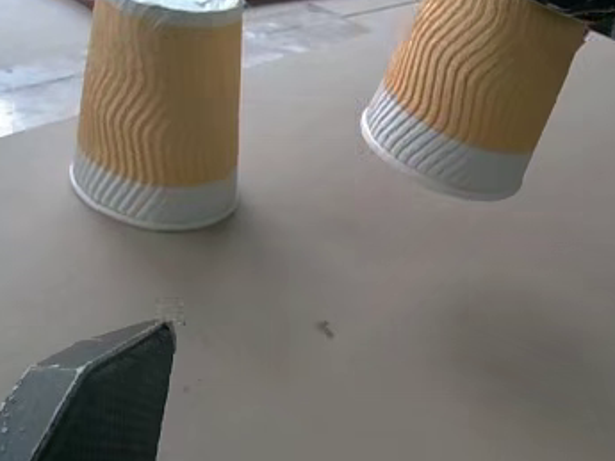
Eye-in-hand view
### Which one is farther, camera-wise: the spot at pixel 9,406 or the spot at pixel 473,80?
The more distant is the spot at pixel 473,80.

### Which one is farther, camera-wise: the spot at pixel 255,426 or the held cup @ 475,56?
The more distant is the held cup @ 475,56.

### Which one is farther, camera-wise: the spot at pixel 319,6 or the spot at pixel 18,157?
The more distant is the spot at pixel 319,6.

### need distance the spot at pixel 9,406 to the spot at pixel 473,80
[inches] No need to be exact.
Around 8 inches.

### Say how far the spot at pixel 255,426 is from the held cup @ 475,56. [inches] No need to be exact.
Close to 6 inches.

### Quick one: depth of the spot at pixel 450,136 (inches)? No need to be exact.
It's 10 inches away.

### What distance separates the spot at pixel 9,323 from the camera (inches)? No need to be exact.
It's about 9 inches away.

